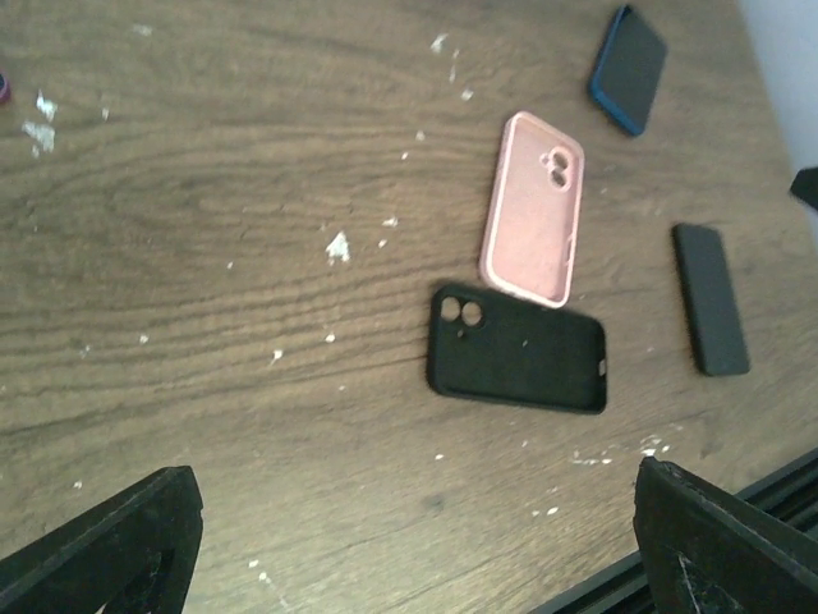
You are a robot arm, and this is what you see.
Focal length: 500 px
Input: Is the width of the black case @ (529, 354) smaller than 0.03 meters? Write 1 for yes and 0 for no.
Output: 0
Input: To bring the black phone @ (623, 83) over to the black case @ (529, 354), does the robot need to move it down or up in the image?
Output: down
